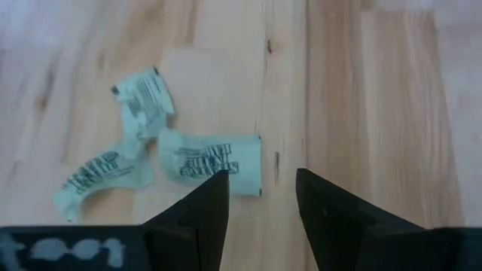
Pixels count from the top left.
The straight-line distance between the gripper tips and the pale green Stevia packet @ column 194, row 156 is five centimetres.
